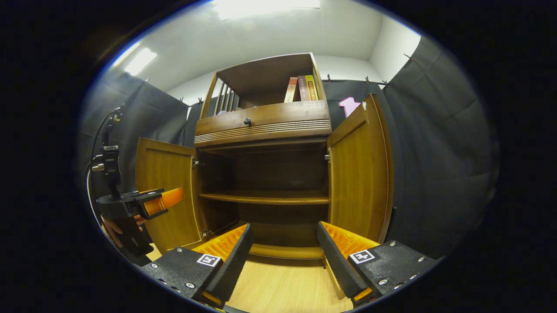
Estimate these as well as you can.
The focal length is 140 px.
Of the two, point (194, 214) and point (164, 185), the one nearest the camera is point (164, 185).
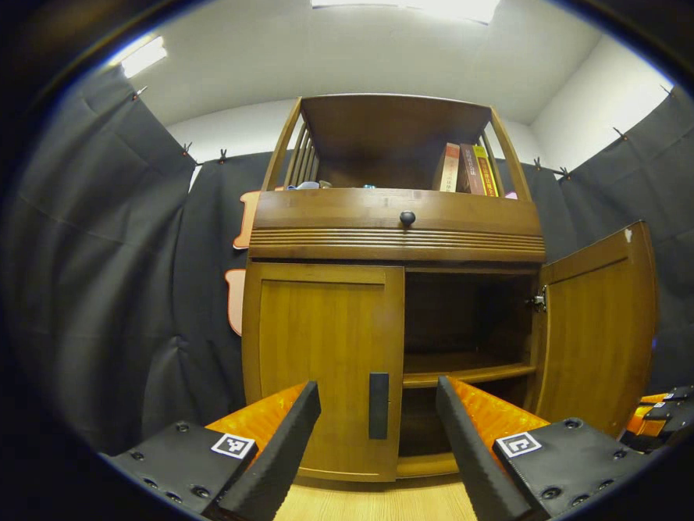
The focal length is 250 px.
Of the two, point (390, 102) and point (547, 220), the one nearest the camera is point (390, 102).
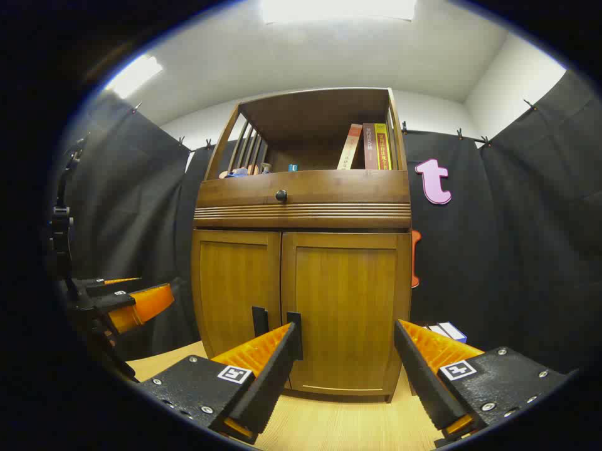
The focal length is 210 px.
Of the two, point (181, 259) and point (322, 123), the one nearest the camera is point (322, 123).
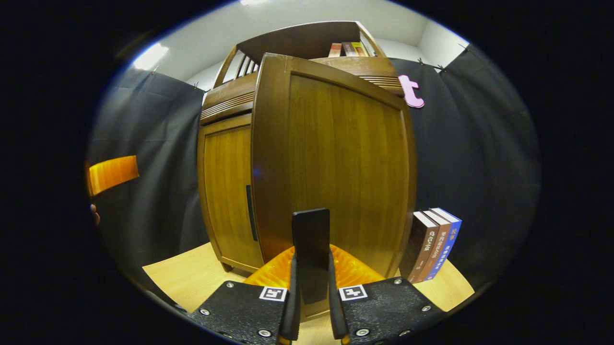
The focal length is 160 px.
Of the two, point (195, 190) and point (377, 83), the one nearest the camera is point (377, 83).
